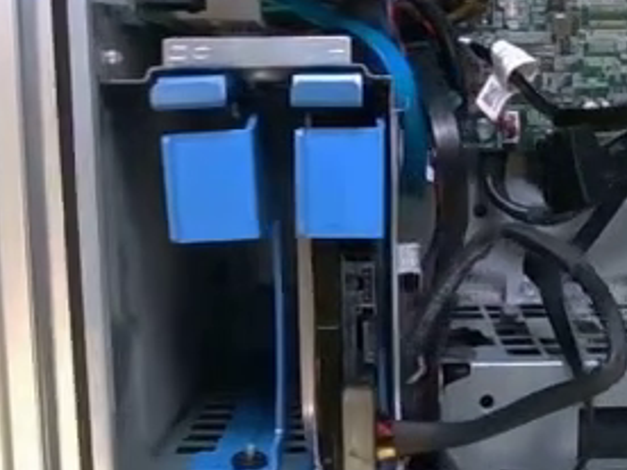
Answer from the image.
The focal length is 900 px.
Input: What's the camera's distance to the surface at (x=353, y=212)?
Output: Approximately 21.3cm.
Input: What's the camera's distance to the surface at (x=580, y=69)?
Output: Approximately 33.4cm.
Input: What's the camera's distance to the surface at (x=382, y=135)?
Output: Approximately 21.2cm.
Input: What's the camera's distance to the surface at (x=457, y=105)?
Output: Approximately 26.0cm.
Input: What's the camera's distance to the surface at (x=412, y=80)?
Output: Approximately 25.2cm.
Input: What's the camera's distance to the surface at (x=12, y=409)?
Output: Approximately 39.1cm.
